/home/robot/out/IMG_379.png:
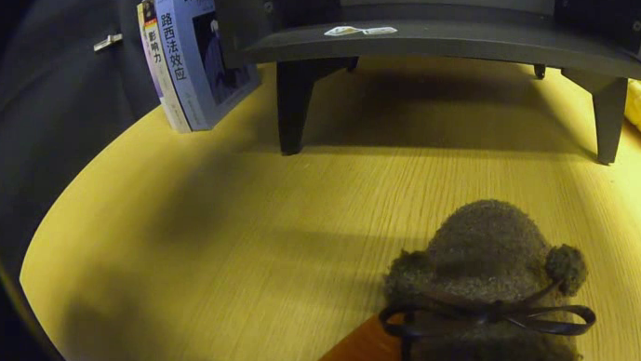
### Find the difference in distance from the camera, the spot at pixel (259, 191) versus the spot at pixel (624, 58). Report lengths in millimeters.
~157 mm

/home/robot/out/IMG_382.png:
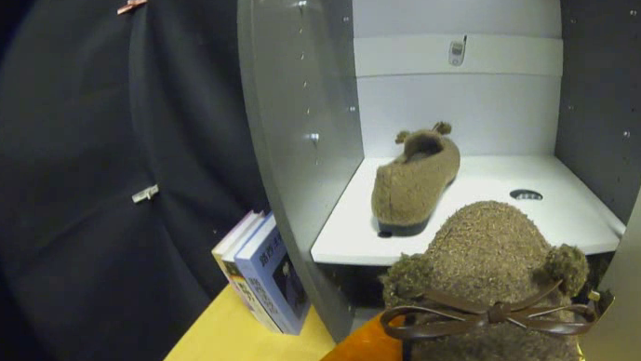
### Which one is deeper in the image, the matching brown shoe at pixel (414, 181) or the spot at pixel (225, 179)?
The spot at pixel (225, 179)

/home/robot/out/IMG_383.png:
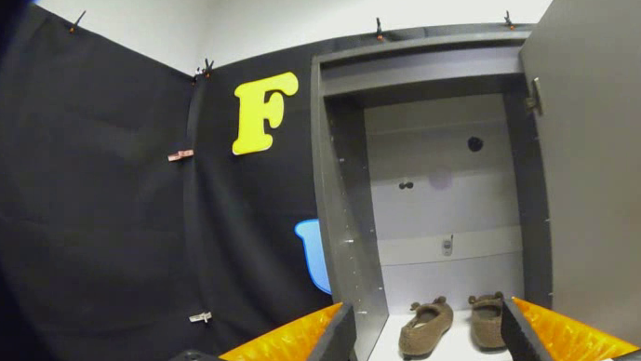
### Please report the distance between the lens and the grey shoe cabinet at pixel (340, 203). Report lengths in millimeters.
~502 mm

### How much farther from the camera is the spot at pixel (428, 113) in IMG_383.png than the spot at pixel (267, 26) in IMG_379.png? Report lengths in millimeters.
429 mm

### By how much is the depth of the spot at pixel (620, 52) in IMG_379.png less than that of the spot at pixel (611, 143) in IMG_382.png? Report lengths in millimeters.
96 mm

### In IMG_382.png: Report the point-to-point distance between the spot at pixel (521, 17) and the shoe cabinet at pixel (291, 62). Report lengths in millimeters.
~371 mm

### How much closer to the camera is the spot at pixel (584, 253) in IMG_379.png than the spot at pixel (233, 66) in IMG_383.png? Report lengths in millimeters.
967 mm

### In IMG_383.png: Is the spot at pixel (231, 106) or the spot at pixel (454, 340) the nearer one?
The spot at pixel (454, 340)

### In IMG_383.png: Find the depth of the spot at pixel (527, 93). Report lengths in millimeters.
~412 mm

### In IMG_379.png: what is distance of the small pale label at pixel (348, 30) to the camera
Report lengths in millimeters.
~217 mm

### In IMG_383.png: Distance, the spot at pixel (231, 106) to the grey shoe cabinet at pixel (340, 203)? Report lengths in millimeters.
~758 mm

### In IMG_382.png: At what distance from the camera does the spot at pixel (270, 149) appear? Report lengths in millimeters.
~232 mm

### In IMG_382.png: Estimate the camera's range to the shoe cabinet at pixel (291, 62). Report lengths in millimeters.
~257 mm

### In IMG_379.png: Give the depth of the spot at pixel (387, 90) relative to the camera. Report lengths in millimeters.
~376 mm

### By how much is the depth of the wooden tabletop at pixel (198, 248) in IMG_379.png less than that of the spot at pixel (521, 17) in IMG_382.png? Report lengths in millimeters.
87 mm

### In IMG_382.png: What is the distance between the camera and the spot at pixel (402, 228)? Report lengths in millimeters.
~272 mm

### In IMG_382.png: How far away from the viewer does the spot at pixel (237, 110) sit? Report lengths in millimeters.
~710 mm

